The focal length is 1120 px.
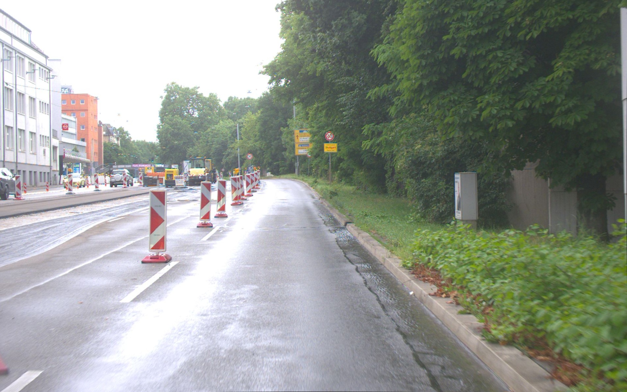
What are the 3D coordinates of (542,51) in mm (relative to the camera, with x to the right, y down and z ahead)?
(4546, -2740, 22015)

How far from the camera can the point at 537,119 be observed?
20.6 m

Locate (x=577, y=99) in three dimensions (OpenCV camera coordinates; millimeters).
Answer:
(4703, -1630, 19743)

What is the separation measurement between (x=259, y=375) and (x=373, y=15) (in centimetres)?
2375

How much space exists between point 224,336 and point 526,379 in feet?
11.7

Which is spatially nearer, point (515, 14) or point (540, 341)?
point (540, 341)

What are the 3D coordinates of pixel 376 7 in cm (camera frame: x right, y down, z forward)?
(188, -528, 3218)

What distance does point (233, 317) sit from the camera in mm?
11760

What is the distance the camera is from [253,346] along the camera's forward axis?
32.4ft

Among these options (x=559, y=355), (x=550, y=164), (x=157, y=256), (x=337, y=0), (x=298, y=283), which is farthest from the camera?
(x=337, y=0)

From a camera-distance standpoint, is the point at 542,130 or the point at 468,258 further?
the point at 542,130

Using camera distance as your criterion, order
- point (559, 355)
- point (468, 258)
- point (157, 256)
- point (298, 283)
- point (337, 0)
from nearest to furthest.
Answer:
point (559, 355)
point (468, 258)
point (298, 283)
point (157, 256)
point (337, 0)

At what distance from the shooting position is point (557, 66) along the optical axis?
22.1 metres

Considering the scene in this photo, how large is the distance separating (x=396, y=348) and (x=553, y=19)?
36.9 ft

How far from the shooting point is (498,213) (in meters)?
28.5

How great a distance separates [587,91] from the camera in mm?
19967

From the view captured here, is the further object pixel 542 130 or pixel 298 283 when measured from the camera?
pixel 542 130

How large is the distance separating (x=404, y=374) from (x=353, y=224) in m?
21.6

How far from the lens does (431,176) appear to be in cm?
2817

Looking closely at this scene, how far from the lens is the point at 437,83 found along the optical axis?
74.8ft

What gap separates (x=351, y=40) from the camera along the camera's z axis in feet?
104

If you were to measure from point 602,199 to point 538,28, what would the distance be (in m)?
4.19

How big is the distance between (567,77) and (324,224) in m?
11.2
